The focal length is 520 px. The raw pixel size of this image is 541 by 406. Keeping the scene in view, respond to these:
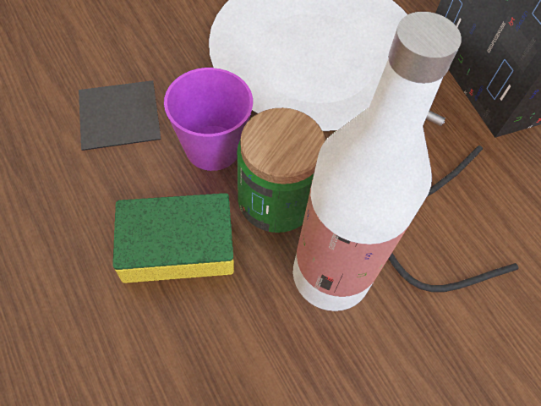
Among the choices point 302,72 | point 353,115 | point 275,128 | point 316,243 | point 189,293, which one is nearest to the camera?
point 316,243

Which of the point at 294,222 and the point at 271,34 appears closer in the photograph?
the point at 294,222

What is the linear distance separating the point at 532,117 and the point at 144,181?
1.425ft

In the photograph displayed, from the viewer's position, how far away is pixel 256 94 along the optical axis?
591mm

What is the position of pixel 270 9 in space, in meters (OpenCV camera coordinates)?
(-0.001, -0.249, 0.666)

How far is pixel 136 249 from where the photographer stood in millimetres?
463

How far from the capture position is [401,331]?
47.8 centimetres

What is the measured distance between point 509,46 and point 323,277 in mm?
318

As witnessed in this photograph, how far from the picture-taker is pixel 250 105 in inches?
19.69

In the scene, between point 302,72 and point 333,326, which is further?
point 302,72

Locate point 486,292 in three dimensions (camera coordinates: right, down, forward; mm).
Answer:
(209, 86, 501)

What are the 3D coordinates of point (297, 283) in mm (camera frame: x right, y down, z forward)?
(25, 76, 488)

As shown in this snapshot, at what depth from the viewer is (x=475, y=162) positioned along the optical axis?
57.5cm

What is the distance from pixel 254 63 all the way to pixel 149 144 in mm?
166

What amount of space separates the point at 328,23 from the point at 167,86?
0.23 metres

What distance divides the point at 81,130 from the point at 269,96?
0.698ft

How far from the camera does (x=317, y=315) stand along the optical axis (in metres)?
0.48

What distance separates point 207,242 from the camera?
47.0 centimetres

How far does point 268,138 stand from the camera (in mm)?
447

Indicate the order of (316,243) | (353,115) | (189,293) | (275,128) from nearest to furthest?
1. (316,243)
2. (275,128)
3. (189,293)
4. (353,115)

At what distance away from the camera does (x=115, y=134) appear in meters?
0.57

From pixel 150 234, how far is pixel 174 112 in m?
0.13

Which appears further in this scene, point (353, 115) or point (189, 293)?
point (353, 115)
